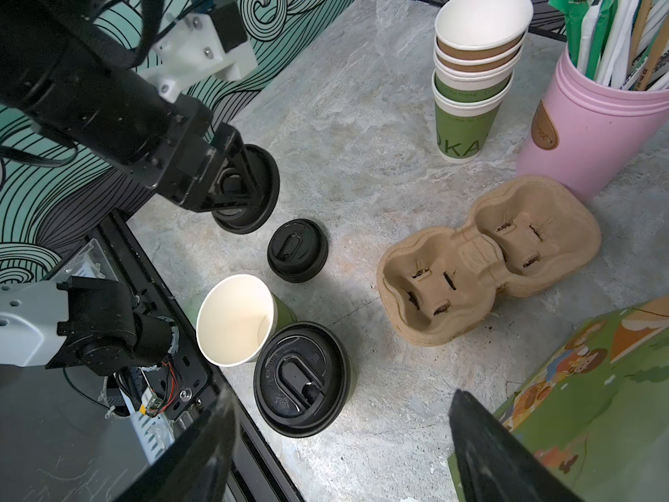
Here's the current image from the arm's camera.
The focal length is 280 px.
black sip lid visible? yes
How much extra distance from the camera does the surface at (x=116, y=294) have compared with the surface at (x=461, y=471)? 237mm
